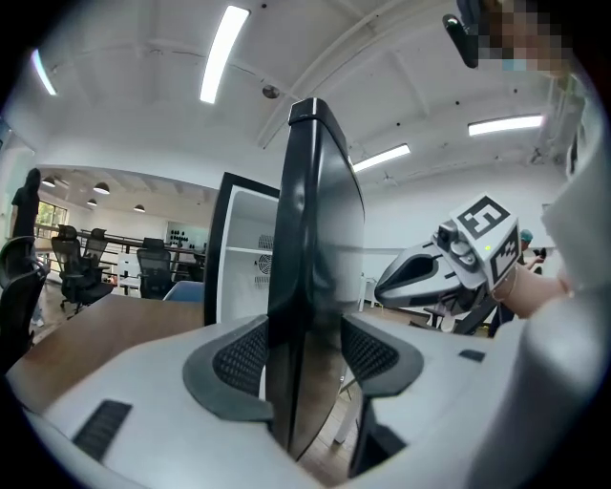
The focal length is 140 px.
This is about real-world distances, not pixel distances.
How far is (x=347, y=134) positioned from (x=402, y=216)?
228.8 centimetres

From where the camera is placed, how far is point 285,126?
91.04 inches

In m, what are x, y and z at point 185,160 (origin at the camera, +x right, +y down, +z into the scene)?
(-2.255, -1.579, 2.053)

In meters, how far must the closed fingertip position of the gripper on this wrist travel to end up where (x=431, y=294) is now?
0.14

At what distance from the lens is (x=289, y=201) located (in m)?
0.09

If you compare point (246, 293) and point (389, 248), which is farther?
point (389, 248)

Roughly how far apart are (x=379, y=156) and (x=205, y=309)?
2.86 metres

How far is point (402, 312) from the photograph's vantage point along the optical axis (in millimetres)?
2819

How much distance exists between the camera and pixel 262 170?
9.753 ft

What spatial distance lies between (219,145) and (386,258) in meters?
4.60

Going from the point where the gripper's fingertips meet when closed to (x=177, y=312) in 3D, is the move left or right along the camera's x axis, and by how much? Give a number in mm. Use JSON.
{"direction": "left", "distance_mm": 644}

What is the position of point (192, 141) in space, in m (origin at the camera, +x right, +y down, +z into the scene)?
(-2.193, -2.002, 2.043)

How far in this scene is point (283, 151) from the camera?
9.927 feet

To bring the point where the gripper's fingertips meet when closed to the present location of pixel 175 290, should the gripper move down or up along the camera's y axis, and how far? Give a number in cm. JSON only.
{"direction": "down", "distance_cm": 27.0}

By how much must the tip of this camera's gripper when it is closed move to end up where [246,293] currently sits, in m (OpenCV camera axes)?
(-0.208, 0.119, 0.356)

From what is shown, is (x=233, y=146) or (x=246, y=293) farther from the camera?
(x=233, y=146)

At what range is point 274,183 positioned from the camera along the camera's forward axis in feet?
10.41

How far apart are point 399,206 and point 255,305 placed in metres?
3.93

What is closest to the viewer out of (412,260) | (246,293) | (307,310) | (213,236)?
(307,310)

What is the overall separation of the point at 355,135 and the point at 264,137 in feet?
6.05

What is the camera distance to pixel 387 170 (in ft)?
9.73

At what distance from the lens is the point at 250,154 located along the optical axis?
277.4cm

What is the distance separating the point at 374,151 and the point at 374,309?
11.659 ft

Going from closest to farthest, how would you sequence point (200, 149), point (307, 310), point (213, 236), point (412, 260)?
1. point (307, 310)
2. point (412, 260)
3. point (213, 236)
4. point (200, 149)

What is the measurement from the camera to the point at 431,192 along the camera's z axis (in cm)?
263.0

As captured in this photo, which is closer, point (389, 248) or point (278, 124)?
point (278, 124)

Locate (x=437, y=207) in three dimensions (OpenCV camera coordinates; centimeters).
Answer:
(298.9, -81.5, 251.6)
